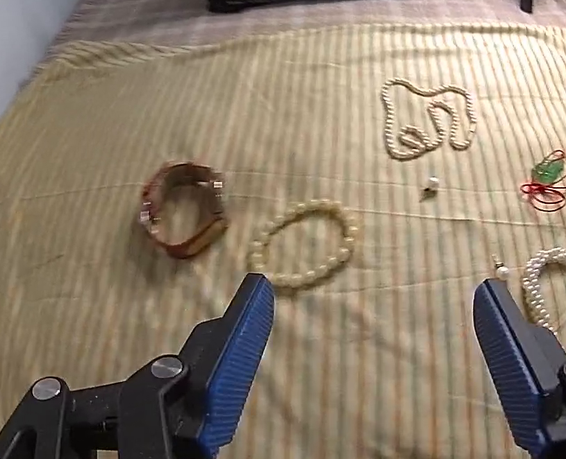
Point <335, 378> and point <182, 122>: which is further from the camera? point <182, 122>
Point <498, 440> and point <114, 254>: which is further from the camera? point <114, 254>
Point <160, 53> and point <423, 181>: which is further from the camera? point <160, 53>
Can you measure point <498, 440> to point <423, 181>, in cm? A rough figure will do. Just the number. 17
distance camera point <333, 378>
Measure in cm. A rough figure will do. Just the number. 21
